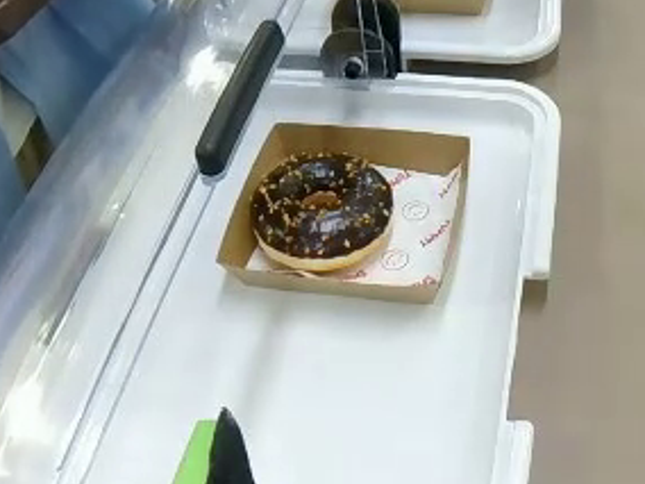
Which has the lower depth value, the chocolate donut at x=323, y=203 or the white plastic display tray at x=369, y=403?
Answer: white plastic display tray
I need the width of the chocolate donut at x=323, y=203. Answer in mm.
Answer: 96
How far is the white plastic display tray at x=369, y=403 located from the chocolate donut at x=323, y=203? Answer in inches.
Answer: 5.7
